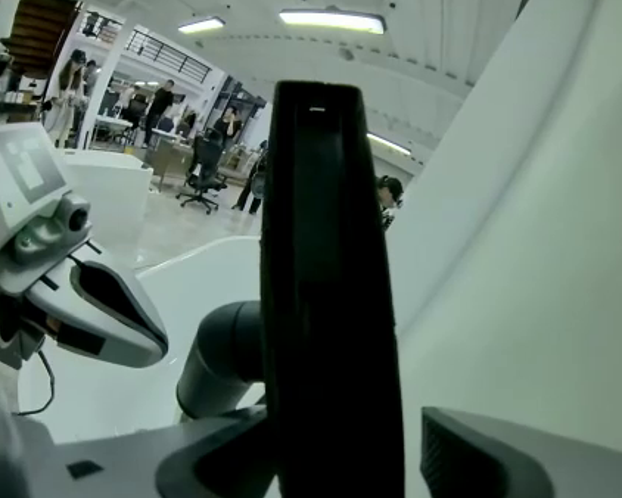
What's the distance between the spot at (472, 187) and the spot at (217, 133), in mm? Estimated: 3387 millimeters.
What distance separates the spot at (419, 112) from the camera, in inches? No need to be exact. It's roughly 130 inches from the lens.
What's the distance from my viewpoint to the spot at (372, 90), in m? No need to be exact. Approximately 3.51 meters.
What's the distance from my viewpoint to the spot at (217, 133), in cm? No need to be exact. Approximately 297 centimeters.
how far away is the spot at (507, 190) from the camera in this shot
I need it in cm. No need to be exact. Somewhere near 34 centimeters.
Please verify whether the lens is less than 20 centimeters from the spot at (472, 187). No
